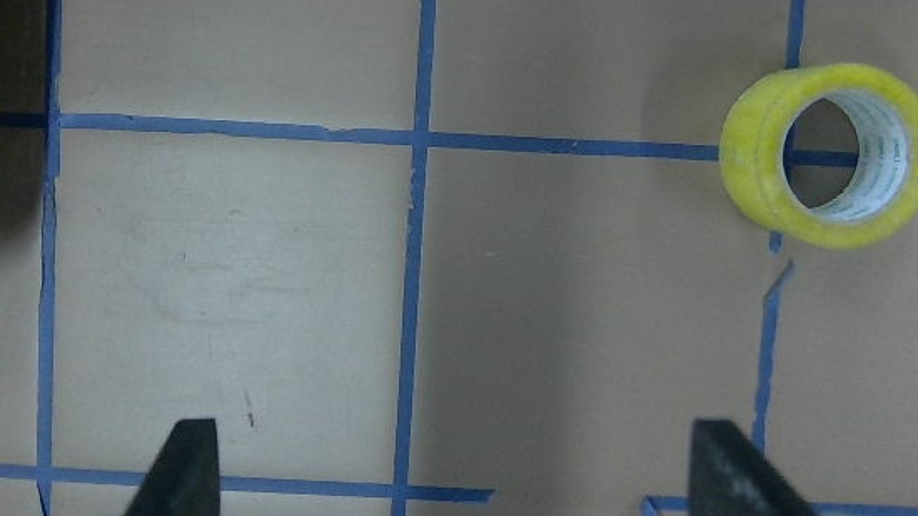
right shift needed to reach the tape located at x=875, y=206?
yep
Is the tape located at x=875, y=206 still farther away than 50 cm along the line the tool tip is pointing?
nope
